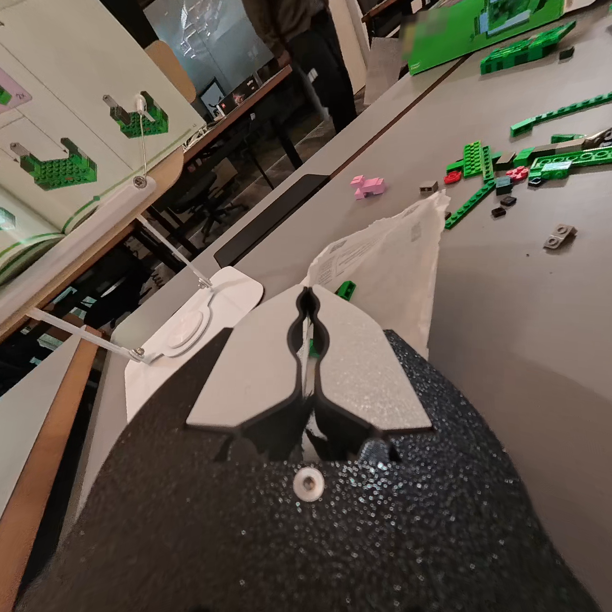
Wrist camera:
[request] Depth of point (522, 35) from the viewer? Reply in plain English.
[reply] 0.406 metres.
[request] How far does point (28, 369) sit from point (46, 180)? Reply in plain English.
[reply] roughly 1.783 metres
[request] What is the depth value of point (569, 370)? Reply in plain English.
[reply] I'd estimate 0.132 metres.
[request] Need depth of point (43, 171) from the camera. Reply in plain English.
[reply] It's roughly 0.230 metres from the lens.
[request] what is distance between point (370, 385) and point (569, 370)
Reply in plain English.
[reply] Close to 0.130 metres.
